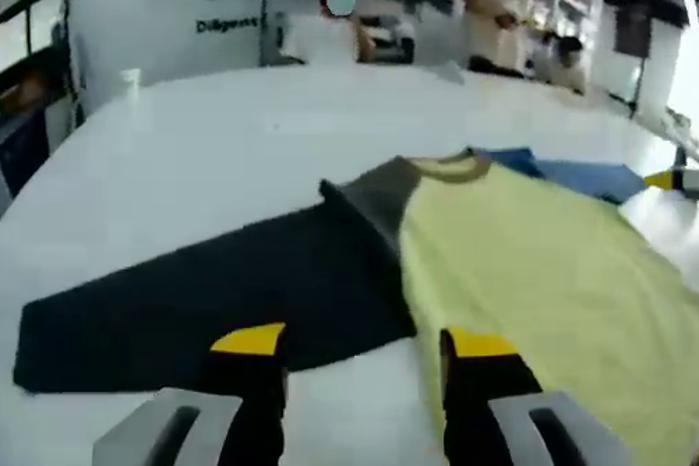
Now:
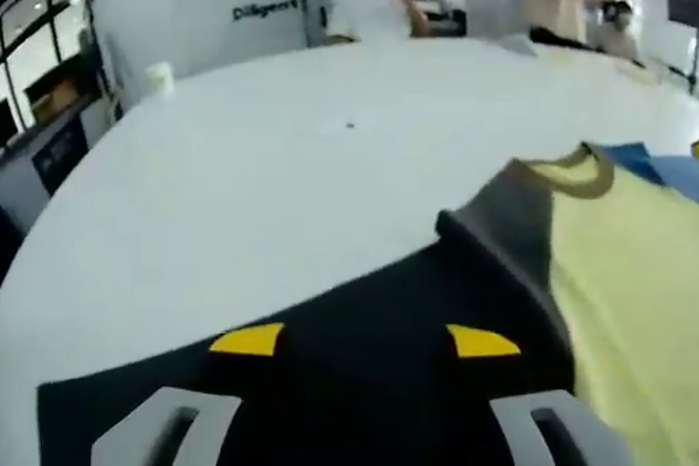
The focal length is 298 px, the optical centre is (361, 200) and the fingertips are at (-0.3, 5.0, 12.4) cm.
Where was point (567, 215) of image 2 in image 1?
[429, 192]
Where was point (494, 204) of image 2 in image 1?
[370, 182]
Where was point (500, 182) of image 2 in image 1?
[380, 169]
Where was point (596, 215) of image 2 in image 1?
[460, 194]
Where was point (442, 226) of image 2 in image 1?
[325, 191]
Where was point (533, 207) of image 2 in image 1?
[402, 185]
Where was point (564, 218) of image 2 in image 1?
[426, 193]
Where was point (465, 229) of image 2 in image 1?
[341, 194]
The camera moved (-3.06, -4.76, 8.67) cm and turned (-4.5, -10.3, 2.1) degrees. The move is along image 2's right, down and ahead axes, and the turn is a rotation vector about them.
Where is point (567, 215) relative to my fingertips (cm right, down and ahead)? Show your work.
In image 1: (429, 192)
Lens distortion: too large to triangulate
Depth ≈ 20.0 cm
Right of the camera ≈ 16.7 cm
Down from the camera ≈ 1.2 cm
Offset = (right, down, depth) - fingertips = (16.7, 1.2, 20.0) - (-0.3, 5.0, 12.4) = (17.0, -3.8, 7.6) cm
Would the fingertips close on that exact spot? no
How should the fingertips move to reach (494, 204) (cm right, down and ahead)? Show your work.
In image 1: (370, 182)
Lens distortion: too large to triangulate
Depth ≈ 20.9 cm
Right of the camera ≈ 10.0 cm
Down from the camera ≈ 0.3 cm
Offset = (right, down, depth) - fingertips = (10.0, 0.3, 20.9) - (-0.3, 5.0, 12.4) = (10.3, -4.7, 8.5) cm
Would the fingertips close on that exact spot? no
